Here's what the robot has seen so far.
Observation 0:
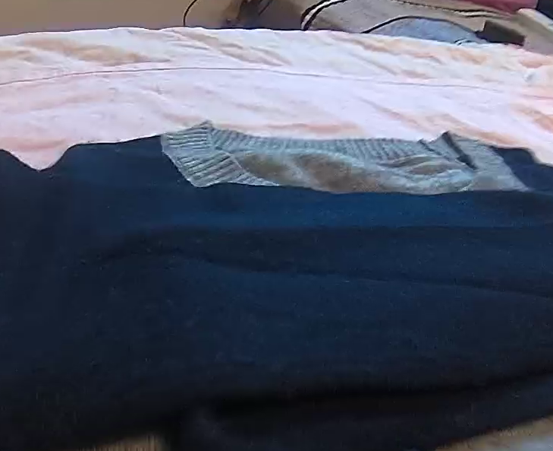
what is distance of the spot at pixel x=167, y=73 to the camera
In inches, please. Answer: About 15.6 inches
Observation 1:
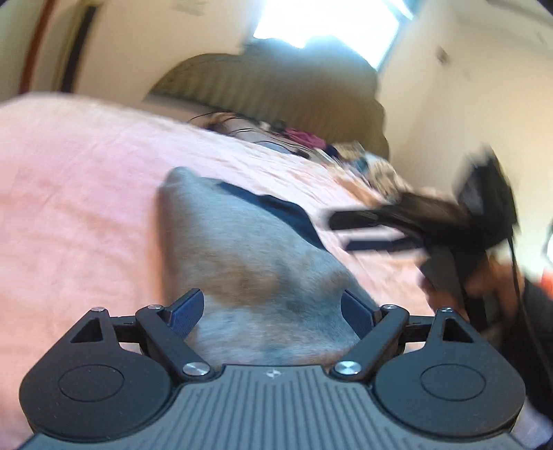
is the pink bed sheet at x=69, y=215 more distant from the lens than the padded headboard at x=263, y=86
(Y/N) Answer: N
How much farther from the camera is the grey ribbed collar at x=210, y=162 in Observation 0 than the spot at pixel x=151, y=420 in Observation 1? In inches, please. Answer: 9.2 inches
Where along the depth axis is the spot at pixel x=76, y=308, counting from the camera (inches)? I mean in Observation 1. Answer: About 5.5 inches
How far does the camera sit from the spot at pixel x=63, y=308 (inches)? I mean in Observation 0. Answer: About 6.4 inches
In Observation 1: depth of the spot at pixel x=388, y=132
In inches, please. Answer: About 82.1 inches
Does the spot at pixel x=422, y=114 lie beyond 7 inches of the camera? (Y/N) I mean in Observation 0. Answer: Y
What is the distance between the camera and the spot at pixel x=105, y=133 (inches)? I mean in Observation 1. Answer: About 15.4 inches
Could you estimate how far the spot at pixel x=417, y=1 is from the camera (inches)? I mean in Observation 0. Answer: About 38.8 inches
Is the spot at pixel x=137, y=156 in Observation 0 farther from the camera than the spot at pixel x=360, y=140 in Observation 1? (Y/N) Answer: N
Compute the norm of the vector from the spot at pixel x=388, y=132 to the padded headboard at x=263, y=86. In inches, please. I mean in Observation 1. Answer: About 53.0 inches
